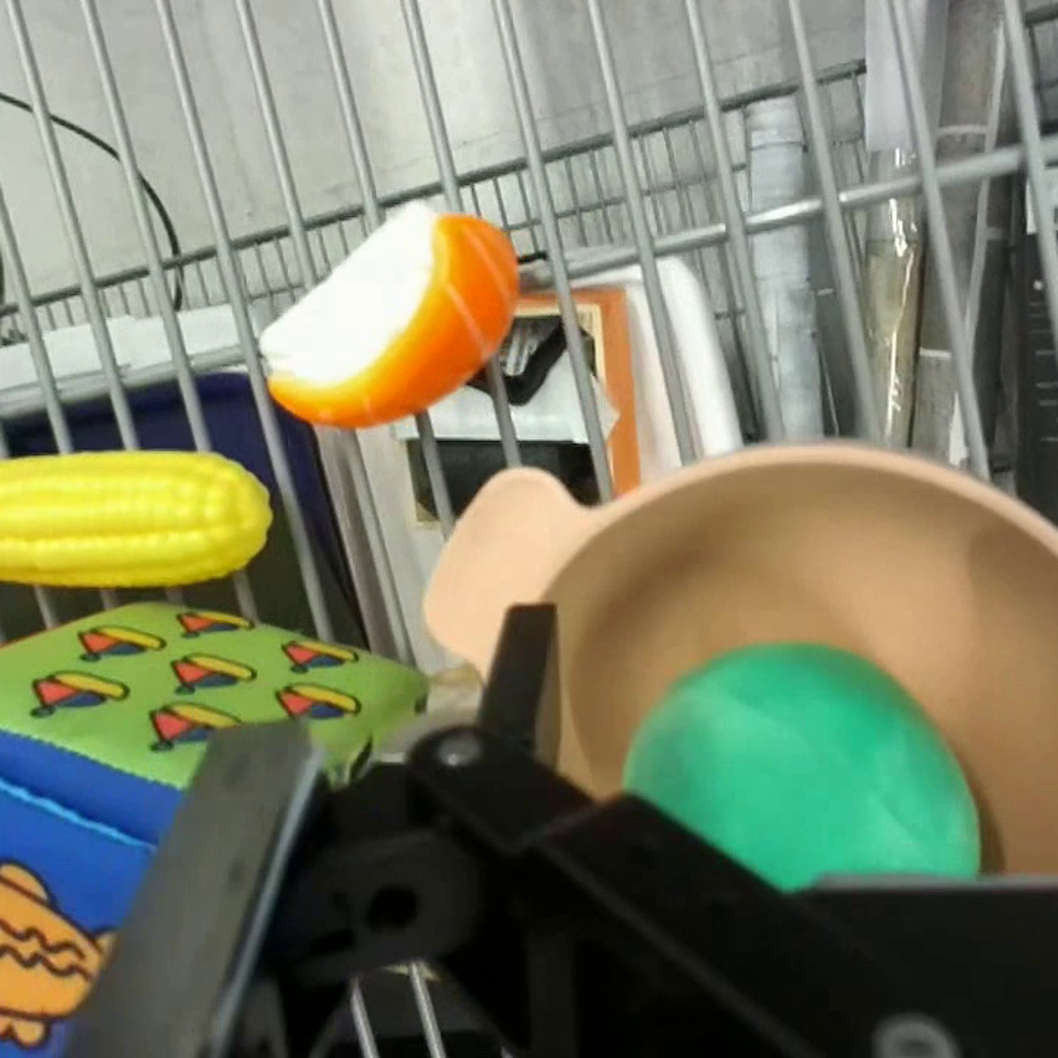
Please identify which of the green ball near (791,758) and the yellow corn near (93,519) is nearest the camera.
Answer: The green ball
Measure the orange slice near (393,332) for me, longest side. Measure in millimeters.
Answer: 56 mm
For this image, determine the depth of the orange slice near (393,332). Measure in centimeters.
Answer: 21.3 cm
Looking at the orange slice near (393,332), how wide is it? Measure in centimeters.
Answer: 3.4 cm
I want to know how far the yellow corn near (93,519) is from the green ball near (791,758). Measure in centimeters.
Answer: 16.4 cm
